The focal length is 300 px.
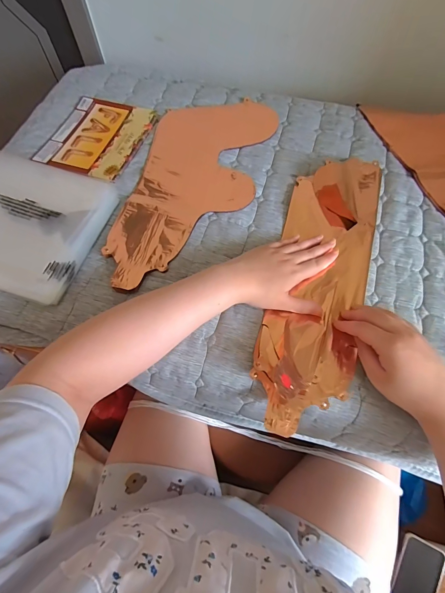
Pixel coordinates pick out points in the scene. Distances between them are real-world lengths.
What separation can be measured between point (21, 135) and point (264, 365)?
23.75 inches

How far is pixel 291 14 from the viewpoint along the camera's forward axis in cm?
65.7

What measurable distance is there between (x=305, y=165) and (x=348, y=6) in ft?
1.32

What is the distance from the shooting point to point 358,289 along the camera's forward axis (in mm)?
429

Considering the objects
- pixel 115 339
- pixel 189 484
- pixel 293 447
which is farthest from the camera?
pixel 293 447

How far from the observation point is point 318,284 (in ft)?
1.43

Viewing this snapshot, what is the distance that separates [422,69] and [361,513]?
2.853 feet

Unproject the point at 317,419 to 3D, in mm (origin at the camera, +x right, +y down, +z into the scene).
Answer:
(121, 156, 388)

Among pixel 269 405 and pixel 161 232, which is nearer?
pixel 269 405

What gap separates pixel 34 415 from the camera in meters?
0.27

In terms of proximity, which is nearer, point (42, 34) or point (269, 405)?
point (269, 405)

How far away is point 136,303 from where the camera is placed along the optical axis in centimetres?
36.0

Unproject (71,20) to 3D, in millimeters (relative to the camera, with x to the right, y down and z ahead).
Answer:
(-388, -710, 781)

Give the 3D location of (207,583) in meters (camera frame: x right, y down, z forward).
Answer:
(-0.011, 0.217, 0.229)

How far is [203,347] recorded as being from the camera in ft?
1.31

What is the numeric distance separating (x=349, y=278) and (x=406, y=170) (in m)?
0.25

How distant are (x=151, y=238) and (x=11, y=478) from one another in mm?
325

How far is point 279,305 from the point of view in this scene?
1.324 feet

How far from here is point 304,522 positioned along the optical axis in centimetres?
48.4

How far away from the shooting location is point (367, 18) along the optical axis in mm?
638

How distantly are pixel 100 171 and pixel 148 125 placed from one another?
140 millimetres

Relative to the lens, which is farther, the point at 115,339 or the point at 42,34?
the point at 42,34

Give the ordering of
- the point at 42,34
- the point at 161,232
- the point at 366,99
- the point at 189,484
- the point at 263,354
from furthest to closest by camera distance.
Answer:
1. the point at 42,34
2. the point at 366,99
3. the point at 189,484
4. the point at 161,232
5. the point at 263,354
